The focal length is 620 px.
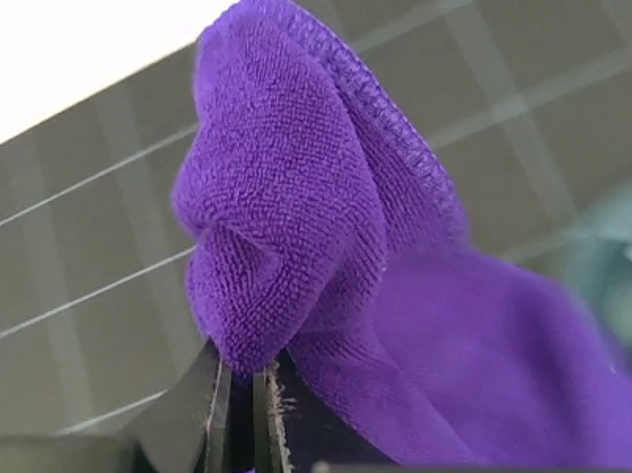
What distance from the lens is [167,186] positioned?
1.802ft

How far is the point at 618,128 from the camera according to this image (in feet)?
1.565

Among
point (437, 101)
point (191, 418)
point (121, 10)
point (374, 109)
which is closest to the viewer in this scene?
point (191, 418)

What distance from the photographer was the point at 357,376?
14.6 cm

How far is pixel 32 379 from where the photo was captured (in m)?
0.532

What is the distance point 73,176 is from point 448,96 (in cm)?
34.8

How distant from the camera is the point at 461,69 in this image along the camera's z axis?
515 millimetres

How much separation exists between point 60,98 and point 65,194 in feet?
0.333

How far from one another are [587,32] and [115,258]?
0.427 metres

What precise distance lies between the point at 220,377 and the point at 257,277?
2.0 centimetres

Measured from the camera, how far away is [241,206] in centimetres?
11.7

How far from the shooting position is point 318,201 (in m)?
0.121

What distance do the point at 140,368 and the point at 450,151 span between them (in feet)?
1.023

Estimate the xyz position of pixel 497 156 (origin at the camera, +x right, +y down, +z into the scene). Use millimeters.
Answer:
(138, -61, 491)

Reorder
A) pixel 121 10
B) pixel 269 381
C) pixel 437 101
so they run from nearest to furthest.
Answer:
pixel 269 381
pixel 437 101
pixel 121 10

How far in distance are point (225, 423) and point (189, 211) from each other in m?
0.048

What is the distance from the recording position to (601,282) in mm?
453

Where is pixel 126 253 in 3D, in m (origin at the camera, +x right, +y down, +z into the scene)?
(-0.171, 0.015, 0.542)

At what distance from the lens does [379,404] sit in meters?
0.150

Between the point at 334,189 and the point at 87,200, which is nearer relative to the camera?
the point at 334,189

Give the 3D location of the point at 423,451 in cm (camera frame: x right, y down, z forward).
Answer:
(2.7, 5.4, 15.5)

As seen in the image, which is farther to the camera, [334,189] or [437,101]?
[437,101]

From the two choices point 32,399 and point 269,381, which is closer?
point 269,381
